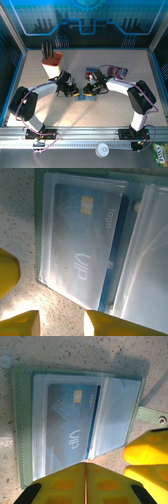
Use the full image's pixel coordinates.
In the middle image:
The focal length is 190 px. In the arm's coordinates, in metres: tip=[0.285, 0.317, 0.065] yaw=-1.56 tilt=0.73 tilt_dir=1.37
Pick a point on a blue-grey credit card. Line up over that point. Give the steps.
Blue-grey credit card: at (82, 243)
Going straight down, the gripper lands at: (106, 285)
Error right in the picture ≈ -0.019 m
Error up in the picture ≈ 0.026 m
Picture right, in the arm's axes = (cos(yaw), sin(yaw)) = (cos(-1.56), sin(-1.56)) = (0.011, -1.000)
Picture up, in the arm's axes = (-sin(yaw), cos(yaw)) = (1.000, 0.011)
Move = error right × picture right + error up × picture up = -0.019 × (0.011, -1.000) + 0.026 × (1.000, 0.011) = (0.026, 0.019) m
New position = tip + move = (0.285, 0.317) + (0.026, 0.019) = (0.311, 0.336) m
Length of the move = √(0.026² + 0.019²) = 0.032 m
Already lined up (within 0.02 m)? 0.032 ≥ 0.02, so no
